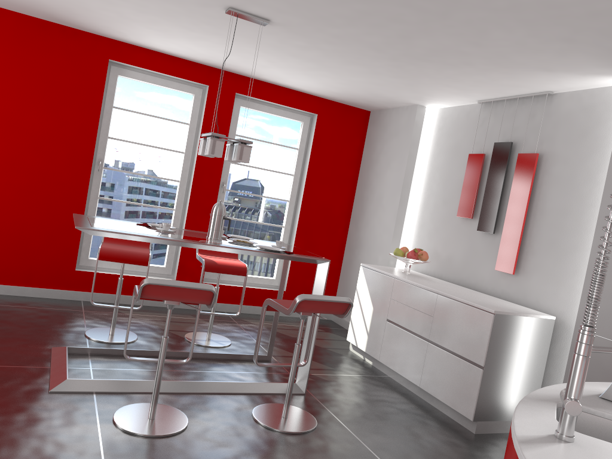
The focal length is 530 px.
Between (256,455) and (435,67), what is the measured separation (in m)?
3.10

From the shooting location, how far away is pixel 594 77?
12.2 feet

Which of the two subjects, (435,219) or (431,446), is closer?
(431,446)

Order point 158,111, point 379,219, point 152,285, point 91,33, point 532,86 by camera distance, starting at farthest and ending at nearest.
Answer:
1. point 379,219
2. point 158,111
3. point 91,33
4. point 532,86
5. point 152,285

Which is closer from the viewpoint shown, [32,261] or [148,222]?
[32,261]

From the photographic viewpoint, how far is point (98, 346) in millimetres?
4073

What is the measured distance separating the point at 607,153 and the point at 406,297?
1.87m

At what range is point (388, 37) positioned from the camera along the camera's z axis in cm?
368

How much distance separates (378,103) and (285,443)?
13.0ft

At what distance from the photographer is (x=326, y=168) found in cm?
629

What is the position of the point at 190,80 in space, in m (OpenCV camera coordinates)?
(-1.20, -1.55, 5.51)

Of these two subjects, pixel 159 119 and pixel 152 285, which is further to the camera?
pixel 159 119

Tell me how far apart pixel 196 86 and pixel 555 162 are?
3618 millimetres

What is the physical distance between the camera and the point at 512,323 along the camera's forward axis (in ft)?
12.2

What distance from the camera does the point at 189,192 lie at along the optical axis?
224 inches

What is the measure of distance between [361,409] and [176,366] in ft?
4.59

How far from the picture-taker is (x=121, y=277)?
4.36 meters

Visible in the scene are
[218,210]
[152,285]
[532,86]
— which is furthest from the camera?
[532,86]

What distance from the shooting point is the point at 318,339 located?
5511 mm

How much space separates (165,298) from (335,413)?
4.99 ft

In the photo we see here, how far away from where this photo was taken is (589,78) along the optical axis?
3759mm

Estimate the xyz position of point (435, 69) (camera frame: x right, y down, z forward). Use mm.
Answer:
(1031, -1273, 4204)

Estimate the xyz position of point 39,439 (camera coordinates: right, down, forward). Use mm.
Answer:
(-1308, 1032, 2603)
